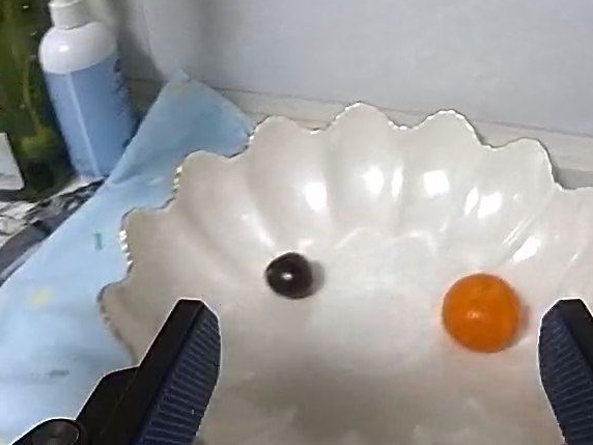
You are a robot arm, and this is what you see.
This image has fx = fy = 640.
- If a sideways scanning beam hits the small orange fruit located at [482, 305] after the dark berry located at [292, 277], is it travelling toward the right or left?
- right
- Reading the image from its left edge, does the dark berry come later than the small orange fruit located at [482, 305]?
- no
